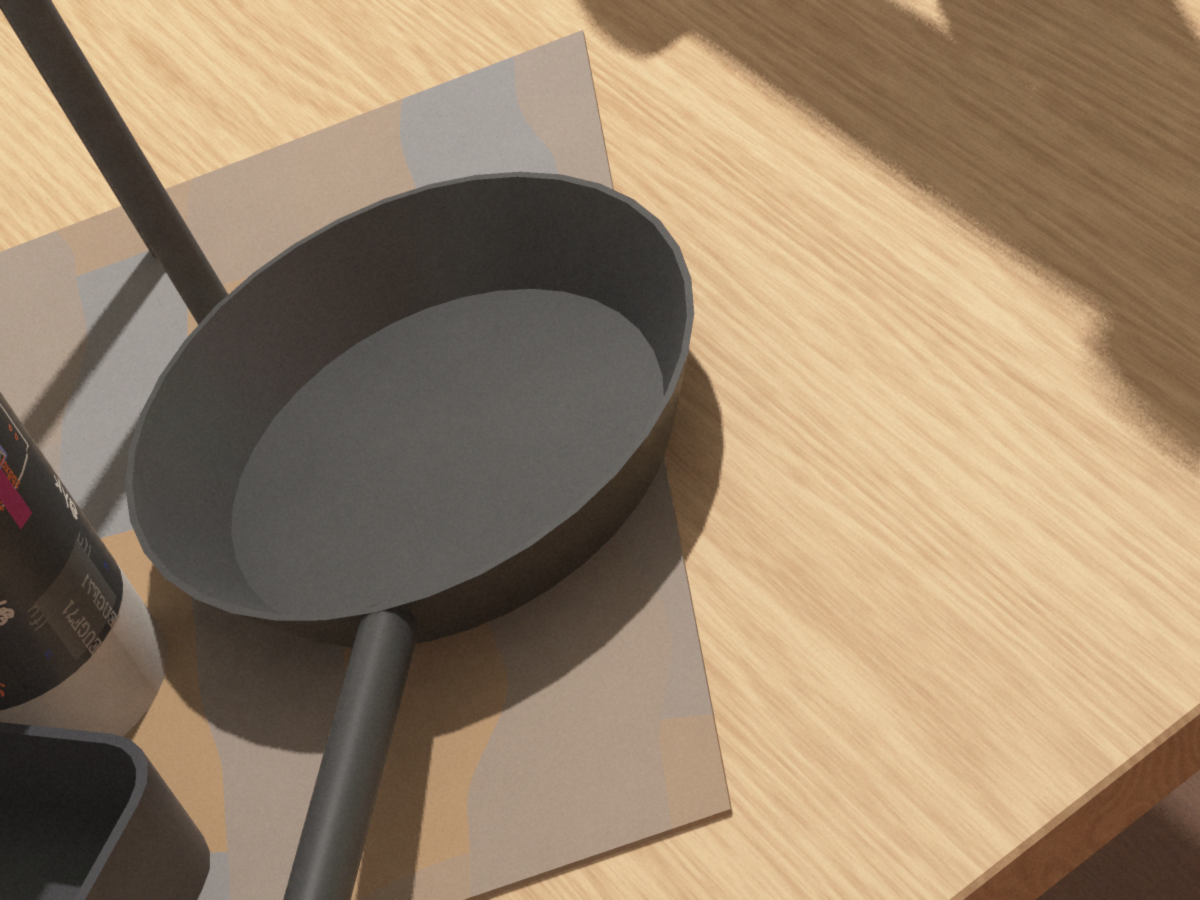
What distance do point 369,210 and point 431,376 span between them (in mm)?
78

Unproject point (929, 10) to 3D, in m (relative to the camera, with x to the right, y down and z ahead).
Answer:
(0.140, -0.187, 1.456)

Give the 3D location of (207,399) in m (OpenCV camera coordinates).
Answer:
(-0.161, -0.021, 1.399)

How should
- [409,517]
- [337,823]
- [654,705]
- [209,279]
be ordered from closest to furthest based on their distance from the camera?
[337,823]
[654,705]
[409,517]
[209,279]

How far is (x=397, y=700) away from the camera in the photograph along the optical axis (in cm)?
121.8

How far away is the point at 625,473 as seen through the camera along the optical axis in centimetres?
126.2

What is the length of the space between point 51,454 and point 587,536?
11.67 inches

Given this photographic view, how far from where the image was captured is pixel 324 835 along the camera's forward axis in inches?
45.12

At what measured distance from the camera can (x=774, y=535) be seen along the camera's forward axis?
127.0 cm

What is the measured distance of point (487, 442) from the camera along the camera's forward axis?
4.445 ft

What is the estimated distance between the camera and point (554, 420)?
53.12 inches

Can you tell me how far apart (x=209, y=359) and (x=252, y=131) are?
204 millimetres

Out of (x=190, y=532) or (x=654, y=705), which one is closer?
(x=654, y=705)

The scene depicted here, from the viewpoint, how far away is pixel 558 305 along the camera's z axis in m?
1.398

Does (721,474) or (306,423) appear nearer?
(721,474)

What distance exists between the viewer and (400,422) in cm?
138.3

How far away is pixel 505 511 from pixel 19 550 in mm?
189
